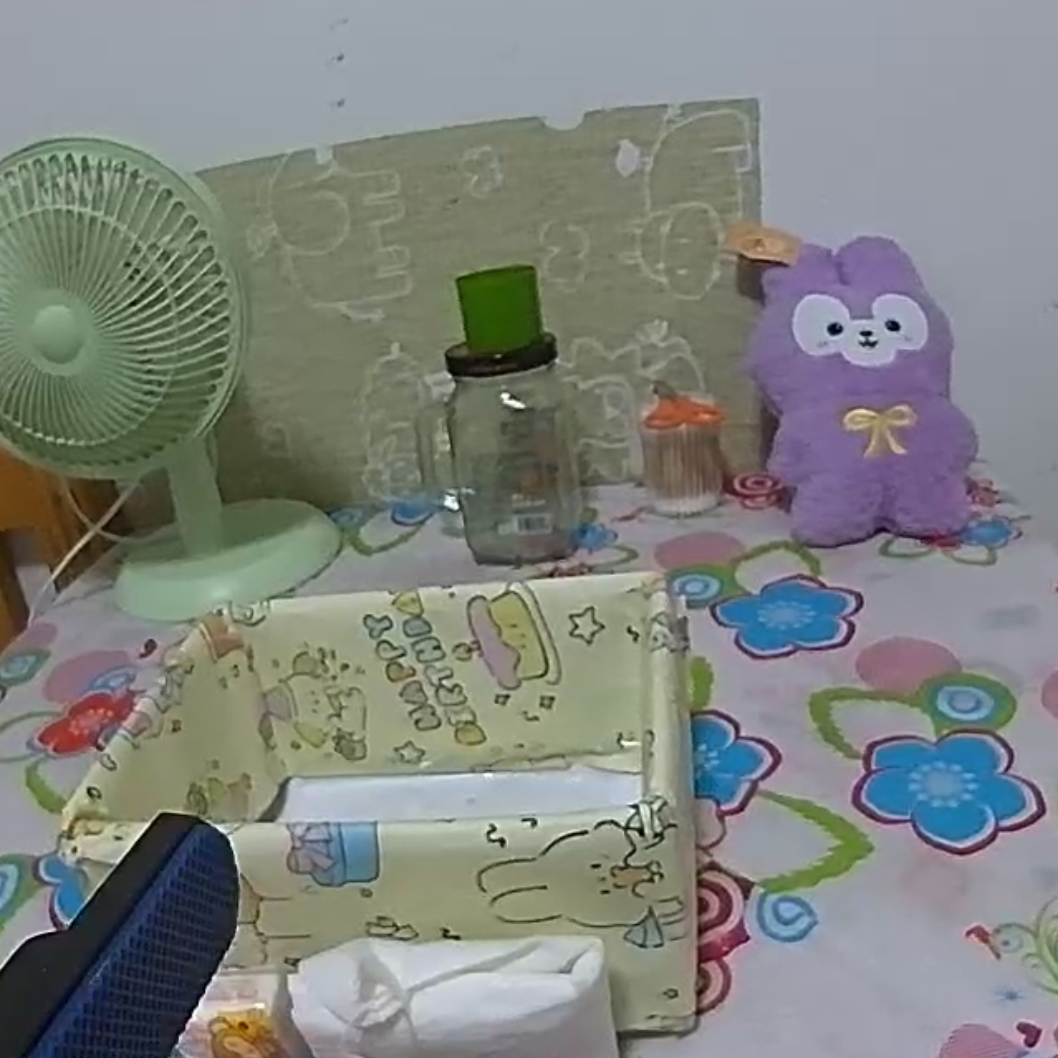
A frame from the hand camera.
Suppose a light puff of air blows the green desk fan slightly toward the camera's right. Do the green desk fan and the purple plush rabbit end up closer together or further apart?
closer together
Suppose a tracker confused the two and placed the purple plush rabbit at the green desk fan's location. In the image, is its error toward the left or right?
left
